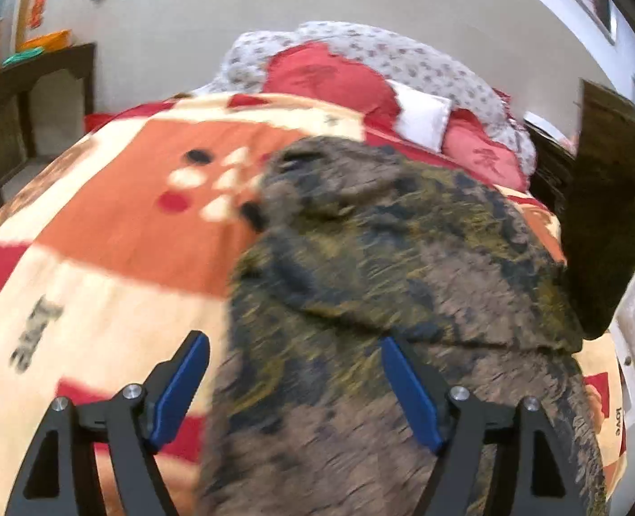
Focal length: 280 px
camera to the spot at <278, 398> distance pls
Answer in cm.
14.0

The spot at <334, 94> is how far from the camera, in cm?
65.4

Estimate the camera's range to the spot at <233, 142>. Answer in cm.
29.8

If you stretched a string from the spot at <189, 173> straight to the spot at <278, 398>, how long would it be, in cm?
23.1

